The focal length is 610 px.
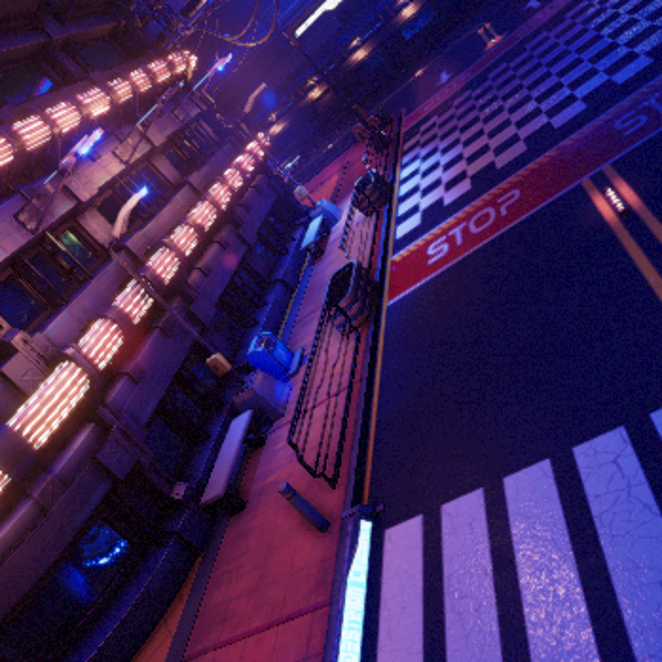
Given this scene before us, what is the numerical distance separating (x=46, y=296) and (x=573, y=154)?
1286 cm

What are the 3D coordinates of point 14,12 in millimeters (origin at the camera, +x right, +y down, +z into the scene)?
(-9315, -9332, 15743)

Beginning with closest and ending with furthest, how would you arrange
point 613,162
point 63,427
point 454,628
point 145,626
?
point 454,628, point 63,427, point 145,626, point 613,162

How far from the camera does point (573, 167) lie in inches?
556

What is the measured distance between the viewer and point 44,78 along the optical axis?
57.1ft

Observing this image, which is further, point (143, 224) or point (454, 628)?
point (143, 224)

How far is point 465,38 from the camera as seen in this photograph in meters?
36.0

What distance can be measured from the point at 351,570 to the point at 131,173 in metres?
13.8

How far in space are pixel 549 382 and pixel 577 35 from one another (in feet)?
55.2

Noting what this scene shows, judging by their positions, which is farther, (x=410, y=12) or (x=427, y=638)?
(x=410, y=12)

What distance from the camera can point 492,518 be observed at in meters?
8.80

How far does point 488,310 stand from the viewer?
12.4 m

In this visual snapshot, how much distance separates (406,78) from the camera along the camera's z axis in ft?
133

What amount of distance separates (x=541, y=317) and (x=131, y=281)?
910 centimetres

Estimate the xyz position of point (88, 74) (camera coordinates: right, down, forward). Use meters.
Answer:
(-7.89, -8.31, 17.97)

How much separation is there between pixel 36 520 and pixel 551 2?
29301 millimetres

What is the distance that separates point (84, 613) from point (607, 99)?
16632mm

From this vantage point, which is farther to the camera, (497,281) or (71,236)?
(71,236)

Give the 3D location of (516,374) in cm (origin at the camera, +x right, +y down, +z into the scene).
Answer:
(297, 60, 1046)

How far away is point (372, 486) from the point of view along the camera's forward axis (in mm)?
11058

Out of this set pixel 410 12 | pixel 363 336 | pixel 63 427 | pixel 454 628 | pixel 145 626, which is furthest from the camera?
pixel 410 12

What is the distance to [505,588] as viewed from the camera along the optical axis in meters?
7.95

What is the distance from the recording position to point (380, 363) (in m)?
14.0
